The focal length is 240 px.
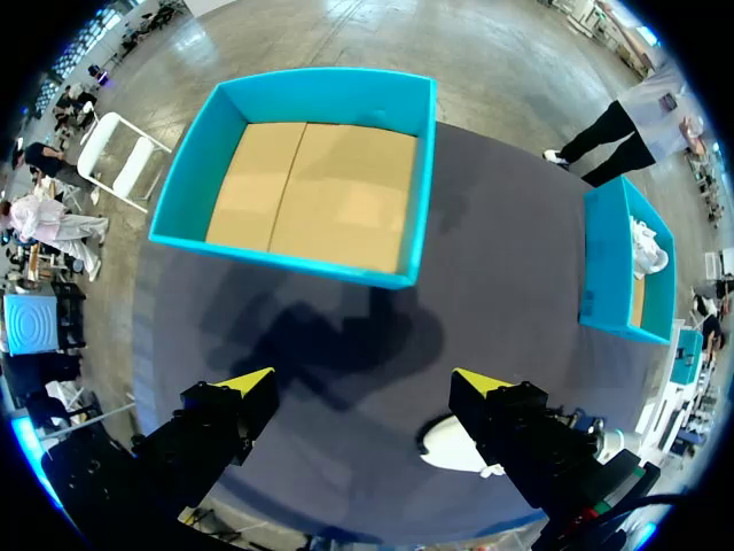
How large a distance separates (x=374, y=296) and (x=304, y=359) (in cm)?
15.1

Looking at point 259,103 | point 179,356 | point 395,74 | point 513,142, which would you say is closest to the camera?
point 395,74

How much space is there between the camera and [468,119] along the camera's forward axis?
118.0 cm

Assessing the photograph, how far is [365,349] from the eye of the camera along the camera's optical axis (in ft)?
1.20

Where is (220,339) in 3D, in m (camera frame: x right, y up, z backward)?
(-0.260, -0.104, -0.374)

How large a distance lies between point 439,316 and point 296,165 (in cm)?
35.3

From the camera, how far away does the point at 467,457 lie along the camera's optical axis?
28.2cm

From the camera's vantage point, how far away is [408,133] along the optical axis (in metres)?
0.38

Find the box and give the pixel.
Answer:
(419, 184)

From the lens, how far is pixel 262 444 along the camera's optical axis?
35.9cm

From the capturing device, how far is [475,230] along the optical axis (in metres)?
0.37

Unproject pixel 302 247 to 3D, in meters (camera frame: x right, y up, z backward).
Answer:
(-0.100, 0.054, -0.375)

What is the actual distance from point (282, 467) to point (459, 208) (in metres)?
0.59

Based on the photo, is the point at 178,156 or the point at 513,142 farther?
the point at 513,142

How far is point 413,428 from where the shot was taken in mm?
354

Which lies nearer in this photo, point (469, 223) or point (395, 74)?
point (395, 74)

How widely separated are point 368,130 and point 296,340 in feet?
1.27

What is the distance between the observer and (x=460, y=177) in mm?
377
